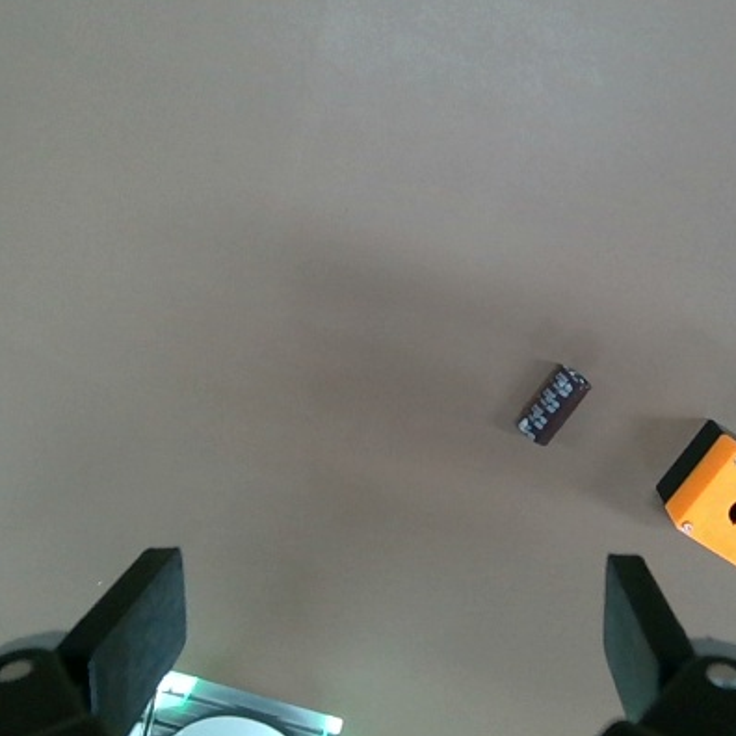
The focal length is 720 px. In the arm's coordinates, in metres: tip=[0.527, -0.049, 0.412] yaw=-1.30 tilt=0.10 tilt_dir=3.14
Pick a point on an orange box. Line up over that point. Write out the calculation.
Orange box: pixel (727, 497)
Where the gripper would land: (443, 277)
Error right in the image ~ 0.213 m
Error up in the image ~ -0.159 m
Image right, in the arm's axes = (cos(yaw), sin(yaw)) = (cos(-1.30), sin(-1.30)) = (0.267, -0.964)
Image up, in the arm's axes = (-sin(yaw), cos(yaw)) = (0.964, 0.267)
Move = error right * image right + error up * image up = 0.213 * (0.267, -0.964) + (-0.159) * (0.964, 0.267) = (-0.096, -0.248) m
Target = tip + move = (0.527, -0.049) + (-0.096, -0.248) = (0.431, -0.297) m
Length of the move = sqrt((-0.096)**2 + (-0.248)**2) = 0.266 m
Lined up before the move (within 0.02 m)? 0.266 >= 0.02, so no
